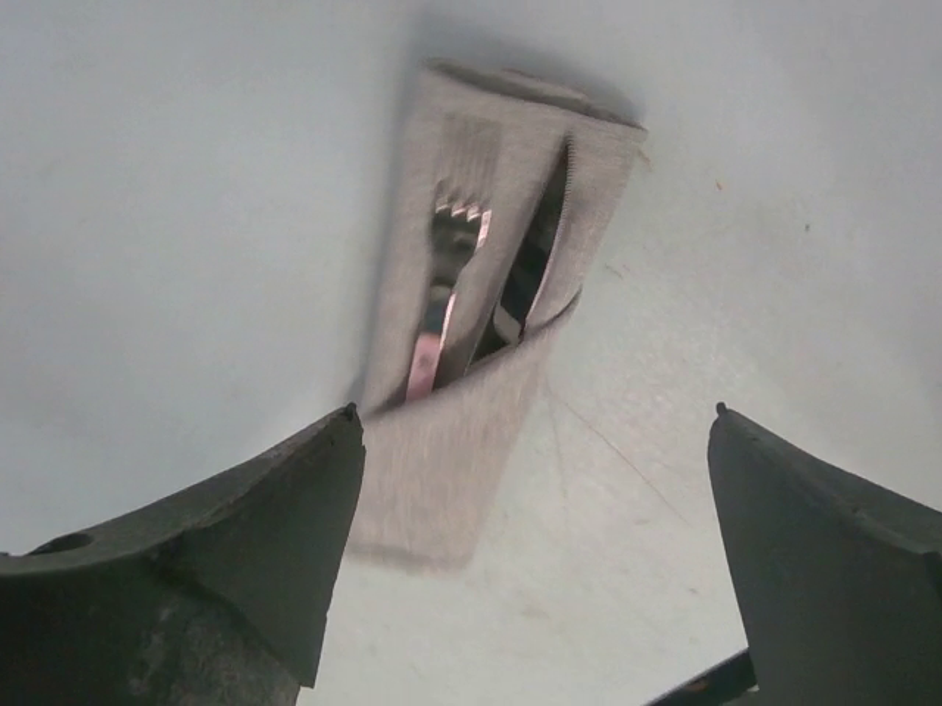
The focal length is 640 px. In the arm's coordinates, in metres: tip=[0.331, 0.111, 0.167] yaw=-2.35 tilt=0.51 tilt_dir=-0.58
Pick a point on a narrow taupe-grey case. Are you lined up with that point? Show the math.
Narrow taupe-grey case: pixel (437, 440)
Going straight down, the gripper lands at: (571, 270)
Error right in the picture ≈ -0.062 m
Error up in the picture ≈ -0.085 m
Picture right, in the arm's axes = (cos(yaw), sin(yaw)) = (cos(-2.35), sin(-2.35)) = (-0.703, -0.711)
Picture up, in the arm's axes = (-sin(yaw), cos(yaw)) = (0.711, -0.703)
Move = error right × picture right + error up × picture up = -0.062 × (-0.703, -0.711) + (-0.085) × (0.711, -0.703) = (-0.017, 0.104) m
Target = tip + move = (0.331, 0.111) + (-0.017, 0.104) = (0.314, 0.215) m
Distance to move = √((-0.017)² + 0.104²) = 0.105 m
Lined up (within 0.02 m)? 0.105 ≥ 0.02, so no
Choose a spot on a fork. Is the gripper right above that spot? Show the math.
Fork: pixel (473, 136)
Going straight down, the gripper lands at: (571, 270)
Error right in the picture ≈ -0.040 m
Error up in the picture ≈ 0.056 m
Picture right, in the arm's axes = (cos(yaw), sin(yaw)) = (cos(-2.35), sin(-2.35)) = (-0.703, -0.711)
Picture up, in the arm's axes = (-sin(yaw), cos(yaw)) = (0.711, -0.703)
Move = error right × picture right + error up × picture up = -0.040 × (-0.703, -0.711) + 0.056 × (0.711, -0.703) = (0.068, -0.011) m
Target = tip + move = (0.331, 0.111) + (0.068, -0.011) = (0.399, 0.100) m
Distance to move = √(0.068² + (-0.011)²) = 0.069 m
Lined up (within 0.02 m)? 0.069 ≥ 0.02, so no
